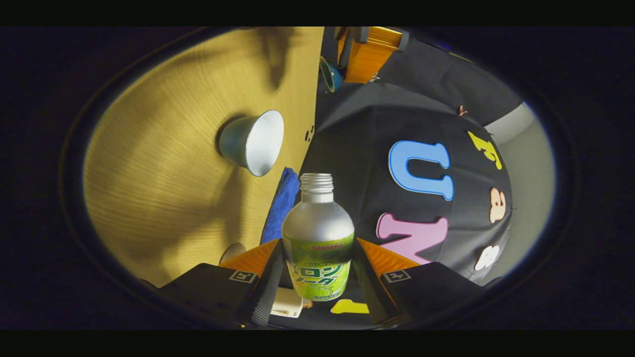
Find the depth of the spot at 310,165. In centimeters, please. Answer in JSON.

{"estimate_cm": 60.9}

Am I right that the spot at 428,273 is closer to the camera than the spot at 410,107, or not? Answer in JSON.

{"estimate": true}

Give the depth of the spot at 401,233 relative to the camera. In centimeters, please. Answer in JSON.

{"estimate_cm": 47.5}

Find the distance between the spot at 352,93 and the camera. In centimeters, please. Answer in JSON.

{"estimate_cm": 49.4}

